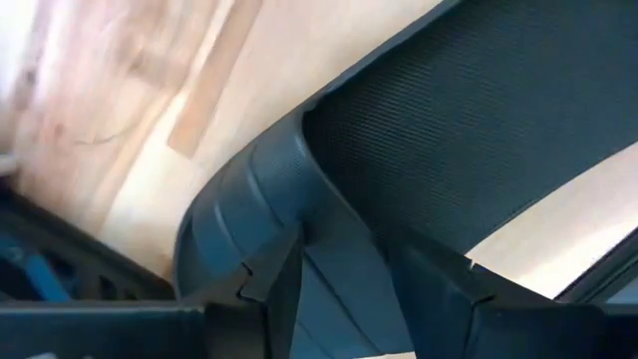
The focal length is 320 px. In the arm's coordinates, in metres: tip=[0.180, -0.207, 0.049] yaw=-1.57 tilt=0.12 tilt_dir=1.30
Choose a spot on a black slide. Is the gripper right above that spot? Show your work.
Black slide: at (479, 111)
Going straight down, the gripper lands at: (351, 238)
Error right in the image ≈ 0.045 m
Error up in the image ≈ 0.041 m
Image right, in the arm's axes = (cos(yaw), sin(yaw)) = (cos(-1.57), sin(-1.57)) = (0.001, -1.000)
Image up, in the arm's axes = (-sin(yaw), cos(yaw)) = (1.000, 0.001)
Move = error right * image right + error up * image up = 0.045 * (0.001, -1.000) + 0.041 * (1.000, 0.001) = (0.041, -0.045) m
Target = tip + move = (0.180, -0.207) + (0.041, -0.045) = (0.221, -0.252) m
Distance to move = sqrt(0.041^2 + (-0.045)^2) = 0.061 m
Lined up (within 0.02 m)? 0.061 >= 0.02, so no
